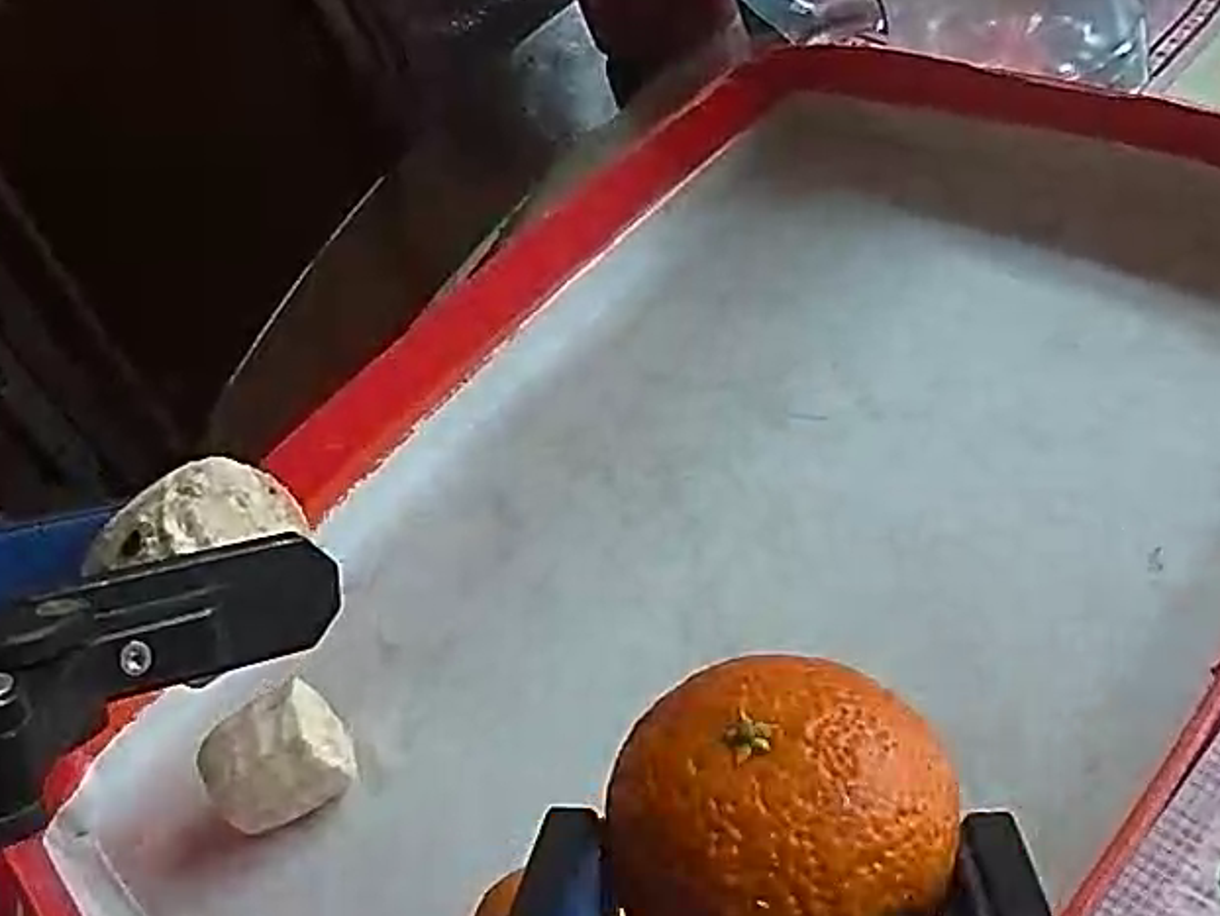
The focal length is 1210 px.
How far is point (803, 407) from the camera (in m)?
0.276
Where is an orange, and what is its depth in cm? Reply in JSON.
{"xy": [777, 807], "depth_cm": 10.8}
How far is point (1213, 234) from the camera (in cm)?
27.1
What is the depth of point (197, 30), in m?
0.973
